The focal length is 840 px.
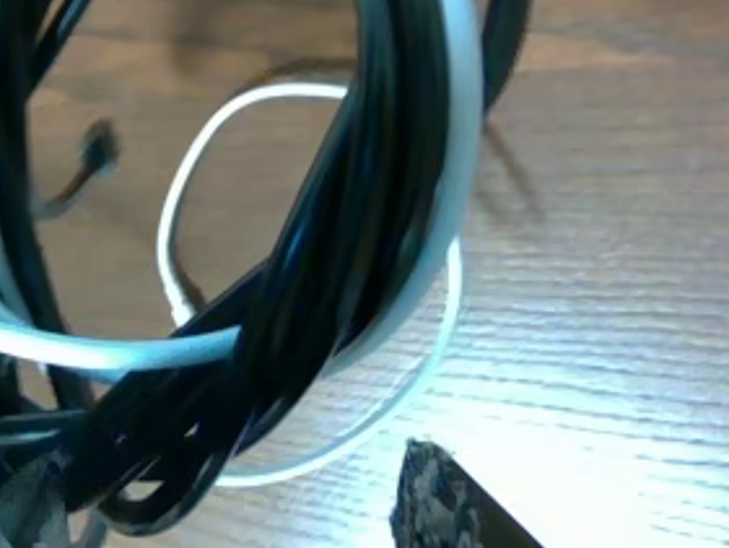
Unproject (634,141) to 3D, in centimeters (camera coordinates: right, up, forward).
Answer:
(6.6, 3.3, 22.3)

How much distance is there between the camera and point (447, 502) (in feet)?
0.279

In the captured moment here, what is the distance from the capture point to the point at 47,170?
11.42 inches

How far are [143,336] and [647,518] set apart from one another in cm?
16.0

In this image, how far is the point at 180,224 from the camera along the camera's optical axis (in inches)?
10.71

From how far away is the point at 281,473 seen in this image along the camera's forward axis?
0.862ft

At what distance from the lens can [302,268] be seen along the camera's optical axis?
12.7 centimetres

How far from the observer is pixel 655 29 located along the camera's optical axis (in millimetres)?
218

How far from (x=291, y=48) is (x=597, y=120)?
0.089 meters

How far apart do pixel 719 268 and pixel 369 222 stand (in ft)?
0.408

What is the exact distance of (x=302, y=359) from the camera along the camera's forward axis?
5.05 inches

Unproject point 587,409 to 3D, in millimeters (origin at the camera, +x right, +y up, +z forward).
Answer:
(56, -35, 234)

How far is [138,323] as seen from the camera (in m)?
0.283

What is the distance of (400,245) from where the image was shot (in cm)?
13.3

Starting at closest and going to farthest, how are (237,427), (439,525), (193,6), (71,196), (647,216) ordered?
(439,525) < (237,427) < (647,216) < (193,6) < (71,196)

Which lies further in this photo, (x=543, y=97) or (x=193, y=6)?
(x=193, y=6)

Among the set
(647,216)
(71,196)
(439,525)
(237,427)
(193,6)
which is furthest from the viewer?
(71,196)

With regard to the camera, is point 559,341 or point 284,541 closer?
point 559,341

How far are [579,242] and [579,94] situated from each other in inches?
1.49

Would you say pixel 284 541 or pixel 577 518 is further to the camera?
pixel 284 541

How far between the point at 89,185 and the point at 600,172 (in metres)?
0.165

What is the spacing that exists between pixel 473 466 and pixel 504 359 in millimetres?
32

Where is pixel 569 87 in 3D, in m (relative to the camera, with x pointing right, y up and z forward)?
(0.051, 0.048, 0.226)
